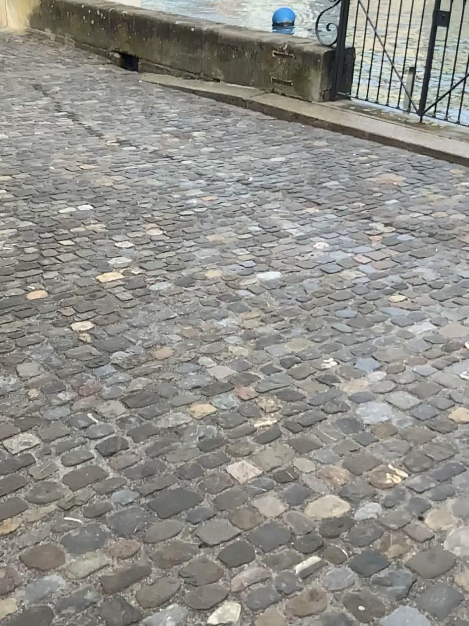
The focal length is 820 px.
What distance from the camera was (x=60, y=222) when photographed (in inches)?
172

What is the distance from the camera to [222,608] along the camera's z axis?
6.54 ft

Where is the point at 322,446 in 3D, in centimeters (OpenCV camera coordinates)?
(28, 42, 263)

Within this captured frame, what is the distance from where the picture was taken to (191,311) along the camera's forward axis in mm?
3475

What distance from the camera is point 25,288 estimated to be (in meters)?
3.58

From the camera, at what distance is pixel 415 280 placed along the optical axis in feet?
12.8

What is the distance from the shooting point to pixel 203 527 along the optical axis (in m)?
2.26

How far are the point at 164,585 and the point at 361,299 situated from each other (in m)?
1.92

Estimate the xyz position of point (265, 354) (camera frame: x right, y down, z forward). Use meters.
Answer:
(0.12, 0.16, 3.17)

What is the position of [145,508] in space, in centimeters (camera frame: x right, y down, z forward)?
(-25, 55, 231)

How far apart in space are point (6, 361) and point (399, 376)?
1448 mm

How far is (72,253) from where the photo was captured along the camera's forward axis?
13.1 feet

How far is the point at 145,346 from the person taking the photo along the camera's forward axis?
317cm

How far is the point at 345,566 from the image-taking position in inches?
84.6
